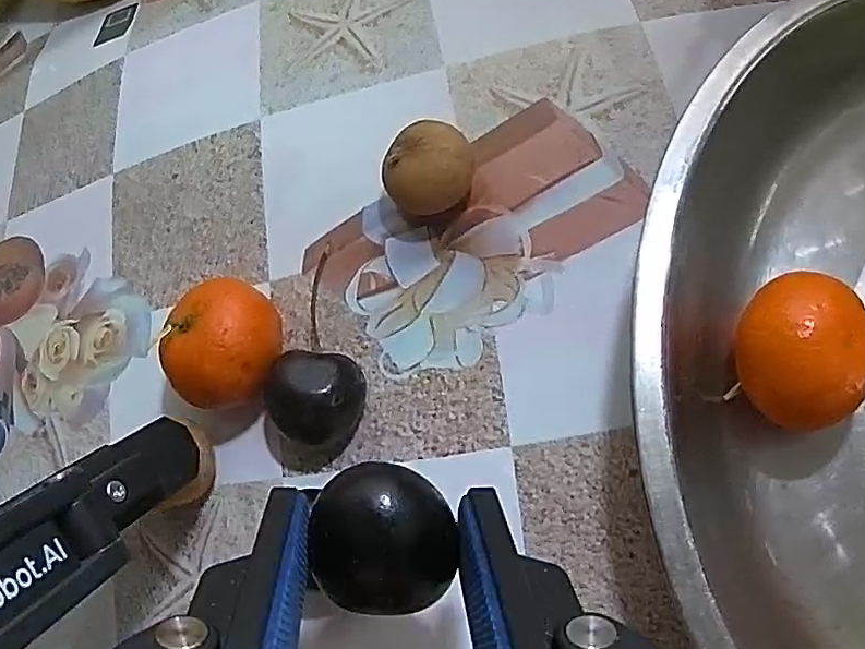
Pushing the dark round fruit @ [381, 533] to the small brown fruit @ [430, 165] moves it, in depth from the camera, farther
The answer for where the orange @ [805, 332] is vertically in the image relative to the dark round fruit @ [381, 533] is up.
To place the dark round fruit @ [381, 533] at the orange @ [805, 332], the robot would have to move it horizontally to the right in the image.
